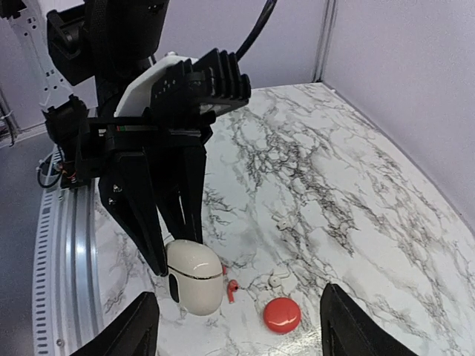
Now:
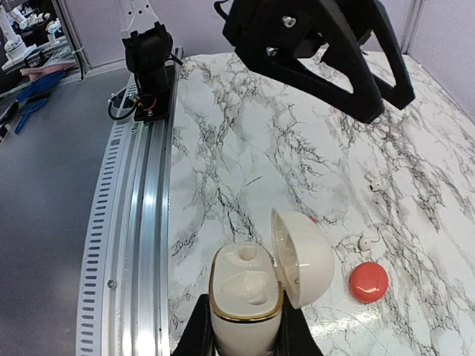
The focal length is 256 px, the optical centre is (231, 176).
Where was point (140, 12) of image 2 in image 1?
[55, 87]
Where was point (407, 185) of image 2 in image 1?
[315, 217]
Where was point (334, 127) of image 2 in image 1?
[241, 173]
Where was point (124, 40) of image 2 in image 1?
[43, 113]
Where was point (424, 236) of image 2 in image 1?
[338, 262]
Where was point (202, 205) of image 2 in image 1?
[124, 265]
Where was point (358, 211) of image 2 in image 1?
[266, 252]
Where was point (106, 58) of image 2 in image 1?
[34, 120]
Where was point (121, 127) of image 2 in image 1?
[50, 195]
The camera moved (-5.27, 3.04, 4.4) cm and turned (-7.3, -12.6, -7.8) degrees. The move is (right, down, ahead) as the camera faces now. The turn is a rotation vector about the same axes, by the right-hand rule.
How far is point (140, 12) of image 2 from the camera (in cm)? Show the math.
In image 1: (55, 87)
Lens distortion: too large to triangulate
Depth by eye ≈ 35.2 cm
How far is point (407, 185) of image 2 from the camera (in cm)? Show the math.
In image 1: (315, 217)
Lens distortion: too large to triangulate
Depth by eye ≈ 33.9 cm
